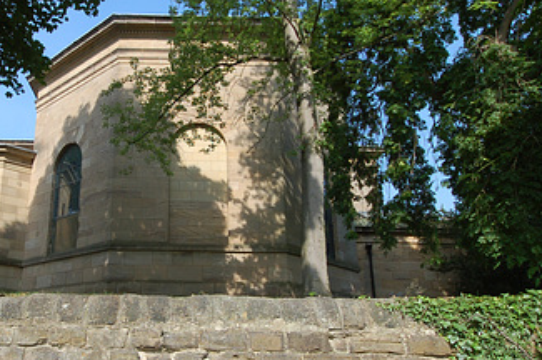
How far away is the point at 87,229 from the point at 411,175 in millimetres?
7909

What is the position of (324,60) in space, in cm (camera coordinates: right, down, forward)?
(95, -230, 1054)

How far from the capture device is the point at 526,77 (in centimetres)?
982

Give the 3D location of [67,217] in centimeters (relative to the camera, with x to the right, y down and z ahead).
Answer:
(-589, 108, 1411)

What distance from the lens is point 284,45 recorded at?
11.1 m

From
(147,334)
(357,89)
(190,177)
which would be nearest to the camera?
(147,334)

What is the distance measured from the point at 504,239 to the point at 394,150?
2372mm

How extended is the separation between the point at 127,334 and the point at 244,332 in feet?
3.30

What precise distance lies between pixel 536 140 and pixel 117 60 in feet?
32.5

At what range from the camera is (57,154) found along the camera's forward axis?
48.3ft

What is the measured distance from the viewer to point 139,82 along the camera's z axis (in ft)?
36.6

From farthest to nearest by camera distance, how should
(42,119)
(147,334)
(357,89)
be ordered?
(42,119) → (357,89) → (147,334)

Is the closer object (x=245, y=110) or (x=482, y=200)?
(x=482, y=200)

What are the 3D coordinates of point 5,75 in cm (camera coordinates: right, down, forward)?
(-488, -194, 889)

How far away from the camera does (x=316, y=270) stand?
935 centimetres

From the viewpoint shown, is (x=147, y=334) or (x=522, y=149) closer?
(x=147, y=334)

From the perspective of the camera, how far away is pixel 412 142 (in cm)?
1031

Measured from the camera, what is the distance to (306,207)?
991cm

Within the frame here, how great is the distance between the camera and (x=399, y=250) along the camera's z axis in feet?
56.7

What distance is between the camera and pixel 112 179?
12895mm

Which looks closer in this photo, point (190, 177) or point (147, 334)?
point (147, 334)

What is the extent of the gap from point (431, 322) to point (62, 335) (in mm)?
3207

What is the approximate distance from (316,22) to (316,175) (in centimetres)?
283
